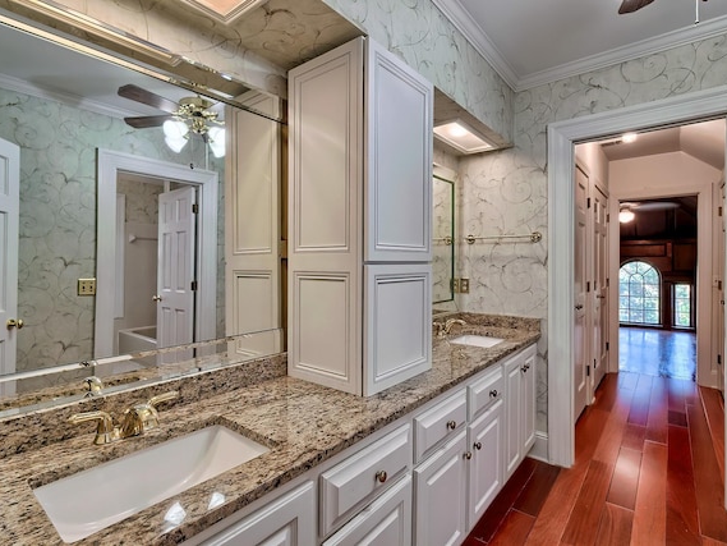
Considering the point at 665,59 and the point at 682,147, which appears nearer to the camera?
the point at 665,59

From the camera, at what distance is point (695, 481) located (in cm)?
223

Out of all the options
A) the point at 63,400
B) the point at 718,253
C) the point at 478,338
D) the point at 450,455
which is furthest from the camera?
the point at 718,253

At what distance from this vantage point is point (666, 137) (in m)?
3.55

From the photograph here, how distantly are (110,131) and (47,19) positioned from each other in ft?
0.96

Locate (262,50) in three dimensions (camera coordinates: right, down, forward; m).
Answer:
(-0.38, -0.83, 1.41)

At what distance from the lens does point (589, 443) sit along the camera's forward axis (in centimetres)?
272

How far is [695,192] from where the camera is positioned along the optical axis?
3.96 m

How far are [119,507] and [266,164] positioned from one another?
1228mm

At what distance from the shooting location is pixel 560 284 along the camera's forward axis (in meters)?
2.39

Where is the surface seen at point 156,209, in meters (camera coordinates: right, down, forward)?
(-0.71, -0.22, 1.29)

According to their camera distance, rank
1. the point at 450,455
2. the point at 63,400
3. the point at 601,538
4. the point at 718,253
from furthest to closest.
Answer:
the point at 718,253 > the point at 601,538 > the point at 450,455 > the point at 63,400

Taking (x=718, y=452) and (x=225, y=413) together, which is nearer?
(x=225, y=413)

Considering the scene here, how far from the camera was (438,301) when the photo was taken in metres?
2.64

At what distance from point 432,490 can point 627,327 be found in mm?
8375

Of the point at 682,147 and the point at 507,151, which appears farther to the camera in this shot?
the point at 682,147

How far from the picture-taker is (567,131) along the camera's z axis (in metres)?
2.36

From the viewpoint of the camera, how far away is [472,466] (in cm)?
165

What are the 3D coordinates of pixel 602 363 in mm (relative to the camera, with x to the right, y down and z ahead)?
(2625, 997, 4140)

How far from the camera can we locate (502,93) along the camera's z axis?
7.90ft

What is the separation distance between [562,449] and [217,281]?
7.66 ft

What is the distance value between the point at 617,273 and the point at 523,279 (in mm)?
2684

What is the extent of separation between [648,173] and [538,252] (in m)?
2.89
